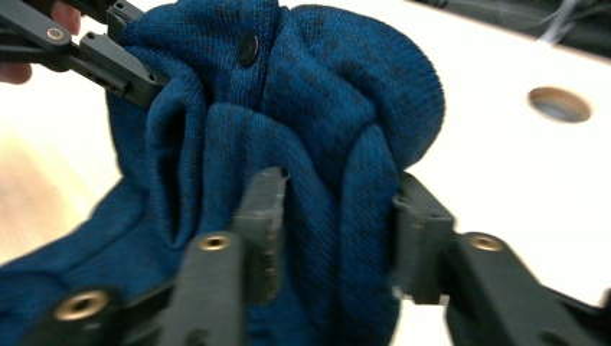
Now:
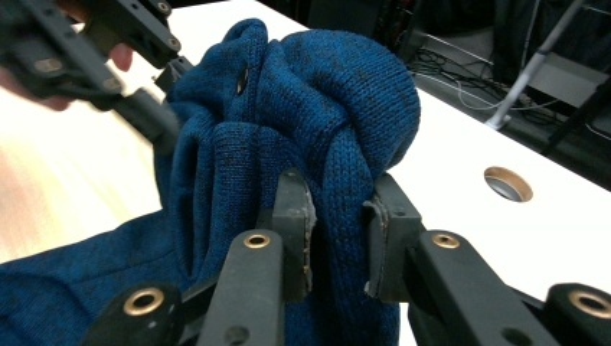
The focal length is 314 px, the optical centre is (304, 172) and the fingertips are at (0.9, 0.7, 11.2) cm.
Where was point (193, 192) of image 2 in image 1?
[180, 160]
